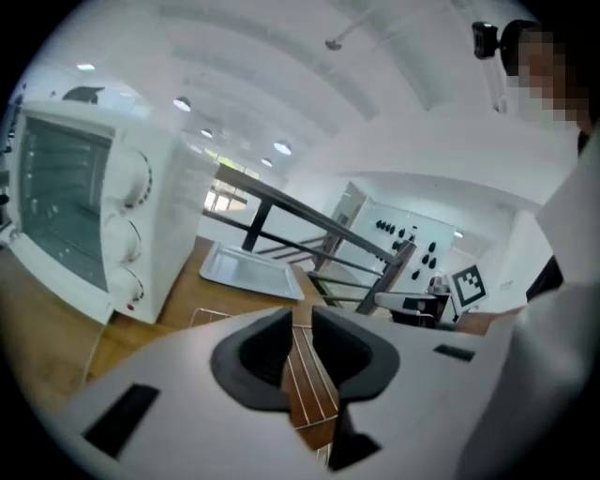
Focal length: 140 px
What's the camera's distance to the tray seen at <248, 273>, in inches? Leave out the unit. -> 17.2
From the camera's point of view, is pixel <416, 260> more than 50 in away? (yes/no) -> Yes.
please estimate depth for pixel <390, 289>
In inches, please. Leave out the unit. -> 60.4
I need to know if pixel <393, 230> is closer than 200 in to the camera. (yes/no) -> Yes.
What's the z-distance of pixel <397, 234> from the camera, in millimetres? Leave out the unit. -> 3355
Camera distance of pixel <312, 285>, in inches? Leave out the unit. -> 22.5
